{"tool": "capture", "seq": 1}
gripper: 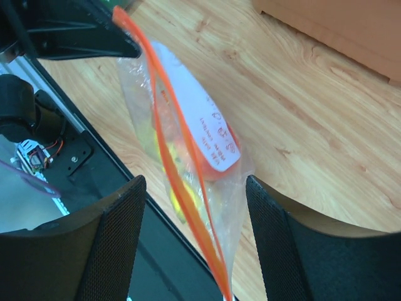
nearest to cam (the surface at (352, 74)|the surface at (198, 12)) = The surface at (352, 74)
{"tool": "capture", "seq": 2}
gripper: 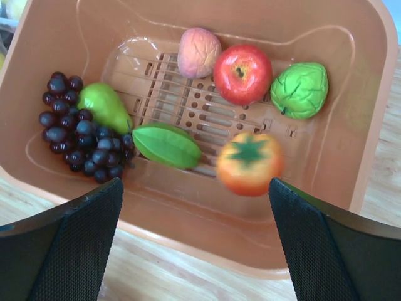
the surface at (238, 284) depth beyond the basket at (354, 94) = 11.0 cm
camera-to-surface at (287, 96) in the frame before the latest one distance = 39.1 cm
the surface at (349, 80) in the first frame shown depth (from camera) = 37.4 cm
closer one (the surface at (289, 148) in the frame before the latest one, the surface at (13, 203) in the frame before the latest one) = The surface at (289, 148) in the frame before the latest one
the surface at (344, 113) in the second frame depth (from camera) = 25.3 cm
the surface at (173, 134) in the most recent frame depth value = 31.5 cm
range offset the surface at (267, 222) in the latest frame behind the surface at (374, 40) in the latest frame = 12.2 cm
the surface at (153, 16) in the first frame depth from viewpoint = 48.8 cm
